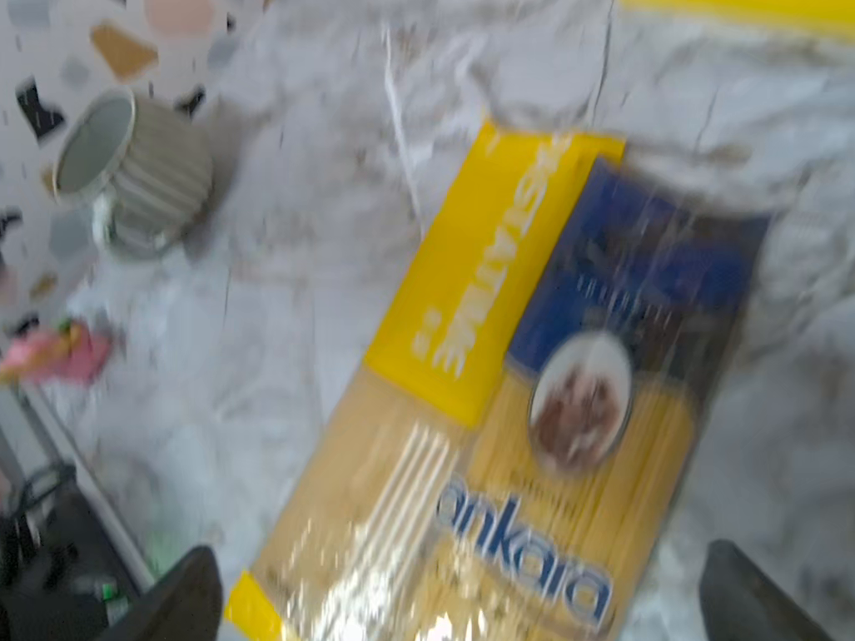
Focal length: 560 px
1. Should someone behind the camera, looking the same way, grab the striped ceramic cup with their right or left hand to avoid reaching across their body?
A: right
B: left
B: left
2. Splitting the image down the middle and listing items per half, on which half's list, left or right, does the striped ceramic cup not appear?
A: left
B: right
B: right
